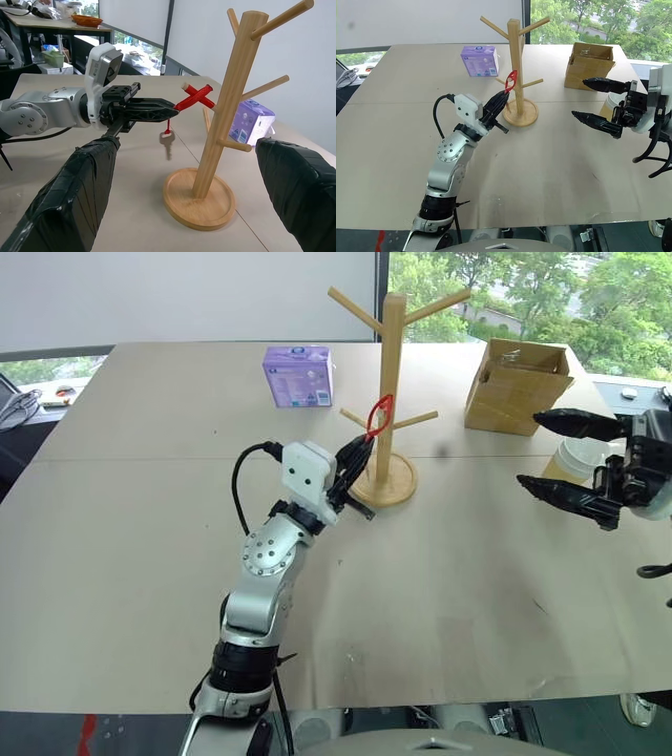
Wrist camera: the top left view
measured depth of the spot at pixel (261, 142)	98 mm
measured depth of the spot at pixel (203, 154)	309 mm
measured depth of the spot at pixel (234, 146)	234 mm
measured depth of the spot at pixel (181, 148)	476 mm
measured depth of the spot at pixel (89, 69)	262 mm
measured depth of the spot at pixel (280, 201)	80 mm
